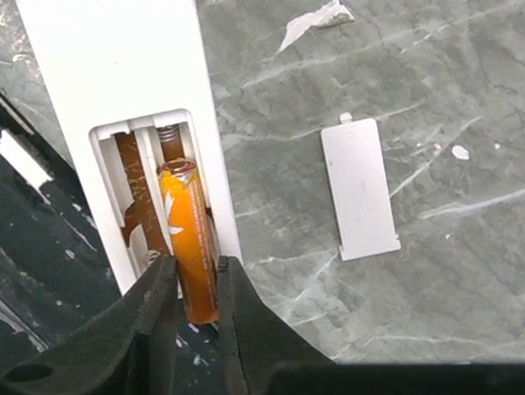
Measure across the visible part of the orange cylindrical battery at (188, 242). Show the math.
True span ≈ 1.1 cm
Edge pixels: (172, 246), (215, 237)
Span in pixels = √((215 - 172)² + (246 - 237)²) = 44 px
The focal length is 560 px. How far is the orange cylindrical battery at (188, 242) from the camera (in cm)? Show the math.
Distance = focal length · true span / span in pixels = 560 · 1.1 / 44 = 14.0 cm
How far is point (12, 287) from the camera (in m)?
0.265
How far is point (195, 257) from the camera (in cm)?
14.3
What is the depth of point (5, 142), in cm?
24.8
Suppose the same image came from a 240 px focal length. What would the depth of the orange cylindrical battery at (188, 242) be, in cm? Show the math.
Distance = focal length · true span / span in pixels = 240 · 1.1 / 44 = 6.0 cm
